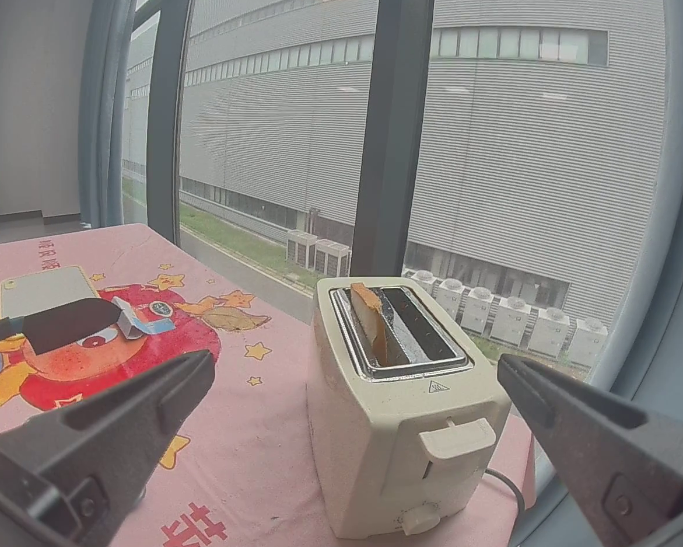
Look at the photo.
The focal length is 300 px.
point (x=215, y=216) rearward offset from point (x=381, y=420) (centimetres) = 115.4
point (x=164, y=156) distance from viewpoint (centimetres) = 150.5
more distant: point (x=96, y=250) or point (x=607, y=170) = point (x=96, y=250)
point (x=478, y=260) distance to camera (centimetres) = 64.7
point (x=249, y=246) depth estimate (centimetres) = 120.5
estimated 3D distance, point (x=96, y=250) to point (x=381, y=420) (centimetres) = 87.5
